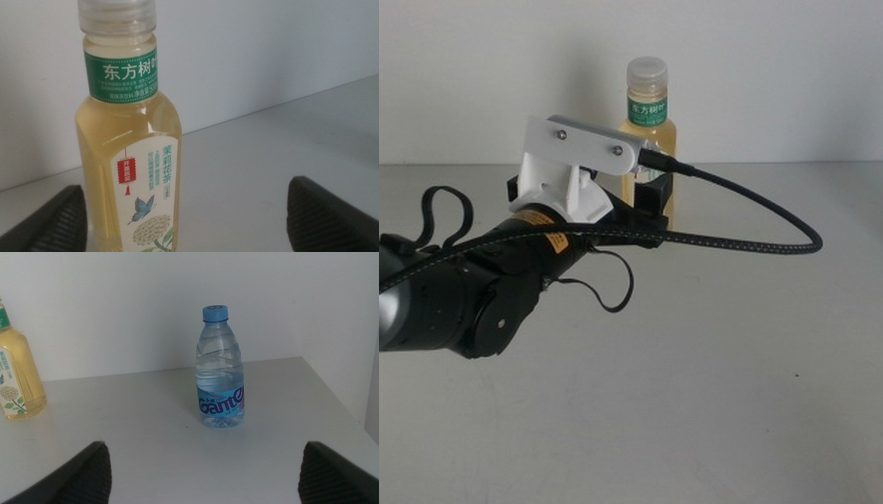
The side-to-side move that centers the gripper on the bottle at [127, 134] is 3.2 centimeters left.
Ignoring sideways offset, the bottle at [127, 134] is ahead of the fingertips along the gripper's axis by 6.7 centimeters.
